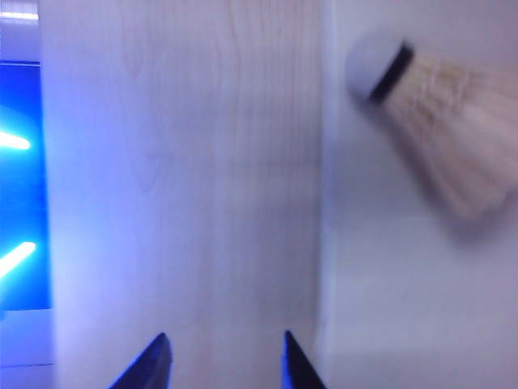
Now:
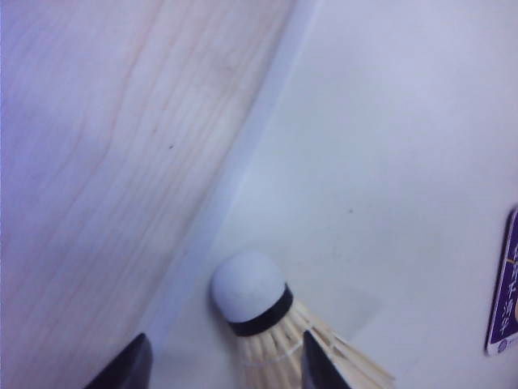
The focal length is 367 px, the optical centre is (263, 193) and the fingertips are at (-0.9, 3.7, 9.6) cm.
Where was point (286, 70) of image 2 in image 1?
out of view
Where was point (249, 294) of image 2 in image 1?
[371, 62]
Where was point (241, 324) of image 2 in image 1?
[377, 90]
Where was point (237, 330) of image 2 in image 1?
[377, 98]
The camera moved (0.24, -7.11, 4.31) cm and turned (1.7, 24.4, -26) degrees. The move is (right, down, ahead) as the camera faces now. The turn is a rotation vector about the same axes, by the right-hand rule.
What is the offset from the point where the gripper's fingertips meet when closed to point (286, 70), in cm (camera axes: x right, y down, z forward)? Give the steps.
Same point in image 1: out of view, so can't triangulate
Estimated depth ≈ 14.3 cm
Right of the camera = (x − centre x) × depth ÷ focal length = (286 − 263) × 14.3 ÷ 367 = 0.9 cm
Down from the camera = (y − centre y) × depth ÷ focal length = (70 − 193) × 14.3 ÷ 367 = -4.8 cm
Offset = (right, down, depth) − fingertips = (0.9, -4.8, 14.3) − (-0.9, 3.7, 9.6) = (1.8, -8.5, 4.7) cm
Would closing now pinch that exact spot? no
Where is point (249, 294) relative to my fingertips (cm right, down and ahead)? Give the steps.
Same point in image 1: (371, 62)
Lens distortion: small
Corrected for the turn = (371, 62) rotated by (-1.7, -24.4, 26) degrees = (257, 104)
Shift in y = 104 − 294 = -190 px
Pixels from centre = 104 − 193 = -89 px
Depth = (focal length × move down − pixels from centre × move ahead) ÷ shift = (367 × (-7.11) − (-89) × 4.31) ÷ (-190) = (-2609.37 − (-383.59)) ÷ (-190) = -2225.78 ÷ (-190) = 11.7 cm
Right of the camera = (x − centre x) × depth ÷ focal length = (249 − 263) × 11.7 ÷ 367 = -0.4 cm
Down from the camera = (y − centre y) × depth ÷ focal length = (294 − 193) × 11.7 ÷ 367 = 3.2 cm
Offset = (right, down, depth) − fingertips = (-0.4, 3.2, 11.7) − (-0.9, 3.7, 9.6) = (0.5, -0.5, 2.1) cm
Would closing now pinch that exact spot? no
